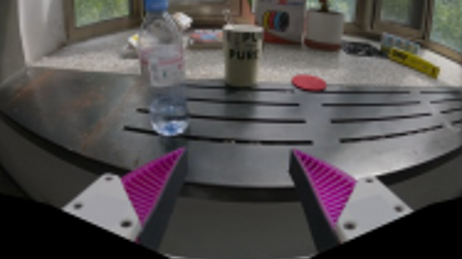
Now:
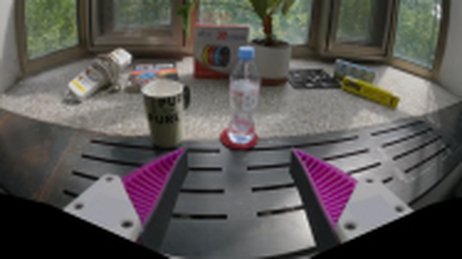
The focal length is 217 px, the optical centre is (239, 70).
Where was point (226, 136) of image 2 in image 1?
[297, 81]
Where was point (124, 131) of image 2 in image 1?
[194, 76]
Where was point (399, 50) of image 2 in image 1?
[435, 35]
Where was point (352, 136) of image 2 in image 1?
[405, 91]
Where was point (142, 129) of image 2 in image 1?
[213, 74]
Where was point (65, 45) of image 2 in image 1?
[116, 15]
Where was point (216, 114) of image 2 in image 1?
[283, 66]
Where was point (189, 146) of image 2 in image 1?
[264, 87]
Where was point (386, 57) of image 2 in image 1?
[424, 41]
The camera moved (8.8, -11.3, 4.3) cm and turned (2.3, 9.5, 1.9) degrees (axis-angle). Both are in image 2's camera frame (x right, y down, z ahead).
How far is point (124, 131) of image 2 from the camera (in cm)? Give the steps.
Same point in image 1: (194, 76)
Lens distortion: too large to triangulate
Depth by eye ≈ 47.0 cm
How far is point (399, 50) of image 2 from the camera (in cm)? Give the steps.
Same point in image 1: (435, 35)
Lens distortion: too large to triangulate
Depth by eye ≈ 126.1 cm
